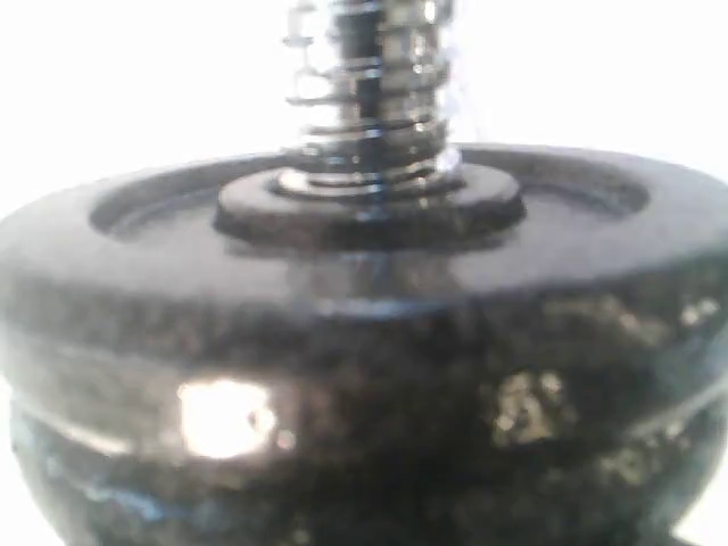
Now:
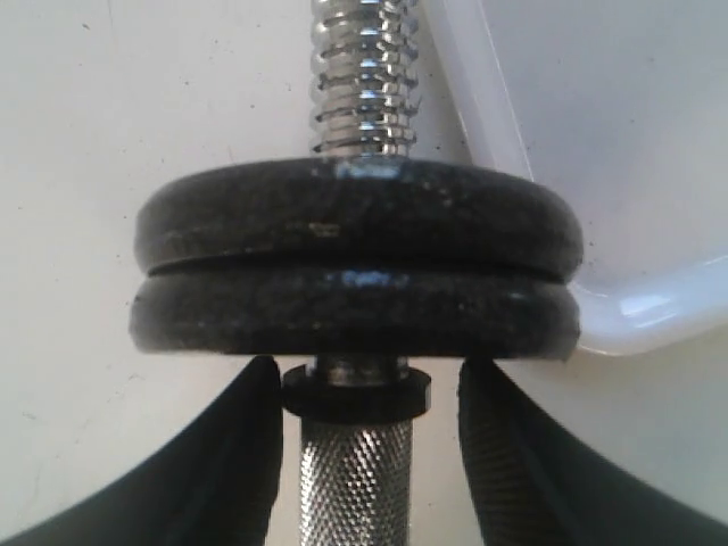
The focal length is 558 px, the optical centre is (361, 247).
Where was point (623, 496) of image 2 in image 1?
on the gripper
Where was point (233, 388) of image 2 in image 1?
on the gripper
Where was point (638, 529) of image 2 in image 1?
on the gripper
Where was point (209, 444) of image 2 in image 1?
on the gripper
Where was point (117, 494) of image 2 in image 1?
on the gripper
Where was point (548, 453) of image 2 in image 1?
on the gripper
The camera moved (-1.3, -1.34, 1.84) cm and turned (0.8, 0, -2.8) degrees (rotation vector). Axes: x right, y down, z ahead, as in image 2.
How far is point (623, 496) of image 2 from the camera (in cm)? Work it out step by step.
In image 1: it moves with the camera, so can't triangulate
Depth ≈ 6.9 cm
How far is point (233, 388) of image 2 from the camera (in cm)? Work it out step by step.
In image 1: it moves with the camera, so can't triangulate
Depth ≈ 10.0 cm
